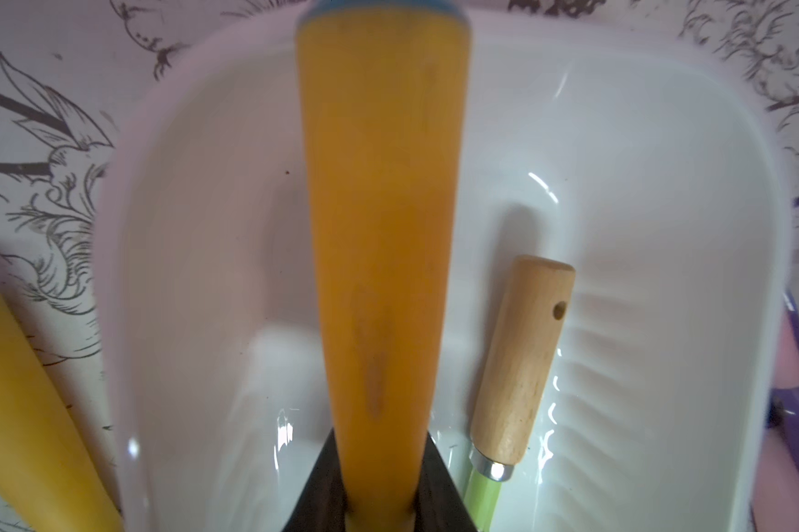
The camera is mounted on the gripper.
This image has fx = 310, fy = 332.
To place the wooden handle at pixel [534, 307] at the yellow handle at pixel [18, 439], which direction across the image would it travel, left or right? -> Left.
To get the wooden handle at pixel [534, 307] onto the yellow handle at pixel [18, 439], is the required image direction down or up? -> Down.
